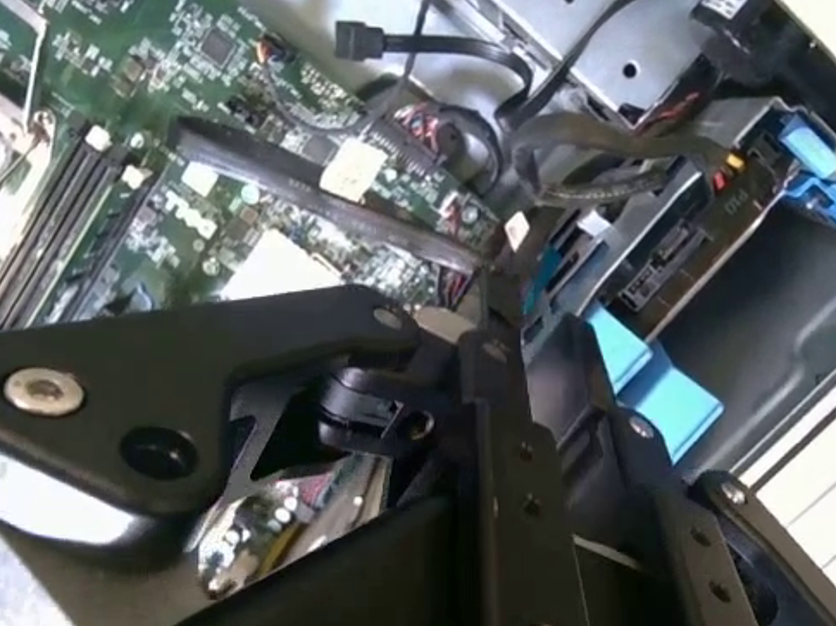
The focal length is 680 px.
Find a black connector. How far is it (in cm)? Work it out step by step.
Location: (359, 43)
Edge pixels: (336, 41), (385, 41)
Span in pixels = 385 - 336 = 49 px
Physical span ≈ 1.9 cm
Distance from the camera = focal length × physical span / span in pixels = 680 × 1.9 / 49 = 26.4 cm
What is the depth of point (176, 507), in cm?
6.3
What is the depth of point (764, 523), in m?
0.110
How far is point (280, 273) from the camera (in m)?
0.321
